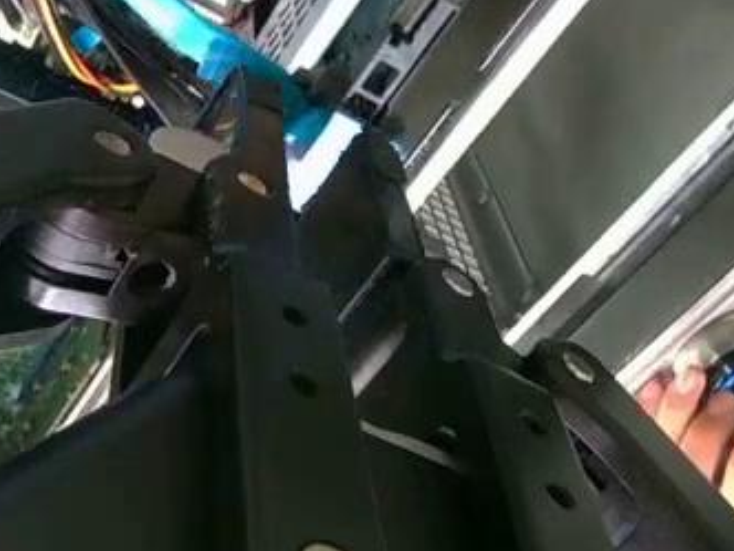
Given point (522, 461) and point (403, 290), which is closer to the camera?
point (522, 461)

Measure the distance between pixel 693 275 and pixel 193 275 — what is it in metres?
0.138

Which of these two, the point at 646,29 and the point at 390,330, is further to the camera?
the point at 646,29

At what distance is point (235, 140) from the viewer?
0.126 meters

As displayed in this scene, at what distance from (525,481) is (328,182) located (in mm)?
73

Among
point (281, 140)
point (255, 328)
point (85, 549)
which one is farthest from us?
point (281, 140)

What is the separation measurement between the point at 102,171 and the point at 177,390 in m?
0.032

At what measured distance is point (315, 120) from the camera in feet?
0.623

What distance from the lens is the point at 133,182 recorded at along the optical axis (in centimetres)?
10.4

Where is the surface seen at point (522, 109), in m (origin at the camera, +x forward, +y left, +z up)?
(0.306, -0.053, 0.057)

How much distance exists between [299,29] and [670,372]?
343 millimetres

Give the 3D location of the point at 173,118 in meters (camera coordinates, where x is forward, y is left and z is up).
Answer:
(0.261, 0.059, 0.048)

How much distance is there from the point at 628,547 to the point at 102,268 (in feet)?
0.234

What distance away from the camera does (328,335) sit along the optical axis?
0.301ft

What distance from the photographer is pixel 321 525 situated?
0.227 feet

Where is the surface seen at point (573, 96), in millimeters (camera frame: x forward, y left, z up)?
(282, -64, 56)

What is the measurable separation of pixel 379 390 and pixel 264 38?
142 mm

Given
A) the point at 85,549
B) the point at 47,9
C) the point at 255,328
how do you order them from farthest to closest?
the point at 47,9 > the point at 255,328 > the point at 85,549

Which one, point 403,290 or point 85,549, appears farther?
point 403,290

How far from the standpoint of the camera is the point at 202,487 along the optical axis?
0.244ft

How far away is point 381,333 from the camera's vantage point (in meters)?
0.121

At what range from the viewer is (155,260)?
0.348ft

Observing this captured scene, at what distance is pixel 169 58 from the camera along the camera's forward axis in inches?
10.49
